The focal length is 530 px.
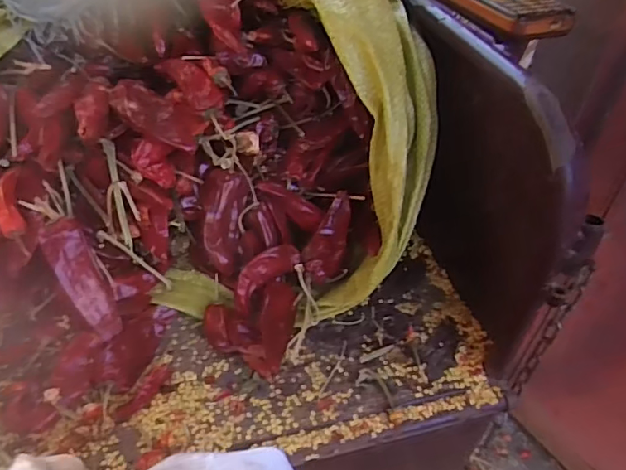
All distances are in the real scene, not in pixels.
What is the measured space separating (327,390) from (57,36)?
39.8 centimetres

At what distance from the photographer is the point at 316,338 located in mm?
467

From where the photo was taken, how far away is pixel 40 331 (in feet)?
1.443

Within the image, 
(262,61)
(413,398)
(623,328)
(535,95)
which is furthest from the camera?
(623,328)

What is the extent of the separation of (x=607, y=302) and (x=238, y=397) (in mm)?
514

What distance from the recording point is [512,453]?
869mm

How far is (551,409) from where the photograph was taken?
84.6 centimetres

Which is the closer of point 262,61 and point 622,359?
point 262,61

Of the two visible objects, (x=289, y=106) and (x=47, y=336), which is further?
(x=289, y=106)

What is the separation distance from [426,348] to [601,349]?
397mm

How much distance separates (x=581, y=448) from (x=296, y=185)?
629mm

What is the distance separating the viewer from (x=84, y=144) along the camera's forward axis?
1.506 ft

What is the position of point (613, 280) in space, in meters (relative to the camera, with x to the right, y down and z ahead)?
(0.367, 0.055, 0.675)

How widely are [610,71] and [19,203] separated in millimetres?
608

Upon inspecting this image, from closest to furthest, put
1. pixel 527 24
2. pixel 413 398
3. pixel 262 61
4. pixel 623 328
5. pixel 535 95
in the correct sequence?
pixel 535 95 → pixel 527 24 → pixel 413 398 → pixel 262 61 → pixel 623 328

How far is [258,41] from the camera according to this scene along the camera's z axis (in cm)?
48.0

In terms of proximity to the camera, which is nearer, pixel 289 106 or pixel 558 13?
pixel 558 13

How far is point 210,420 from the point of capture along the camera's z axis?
40.2 centimetres

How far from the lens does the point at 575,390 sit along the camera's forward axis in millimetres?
795

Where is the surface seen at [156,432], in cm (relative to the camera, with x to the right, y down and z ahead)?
(-11.5, 14.4, 39.0)

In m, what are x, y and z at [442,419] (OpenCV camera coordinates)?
(0.099, 0.143, 0.422)

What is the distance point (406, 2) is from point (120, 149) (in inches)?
11.14

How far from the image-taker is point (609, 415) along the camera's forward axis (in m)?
0.760
